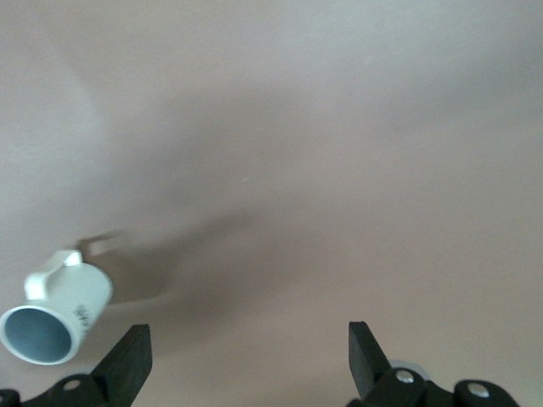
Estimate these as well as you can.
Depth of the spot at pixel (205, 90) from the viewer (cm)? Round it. Maybe 38 cm.
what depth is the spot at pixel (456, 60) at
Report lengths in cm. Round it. Looks like 36 cm.
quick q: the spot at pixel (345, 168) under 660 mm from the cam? yes
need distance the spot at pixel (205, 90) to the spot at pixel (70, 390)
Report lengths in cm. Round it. ~33 cm
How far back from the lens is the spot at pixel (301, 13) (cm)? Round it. 34 cm, roughly.
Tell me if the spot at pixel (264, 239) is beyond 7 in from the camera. yes
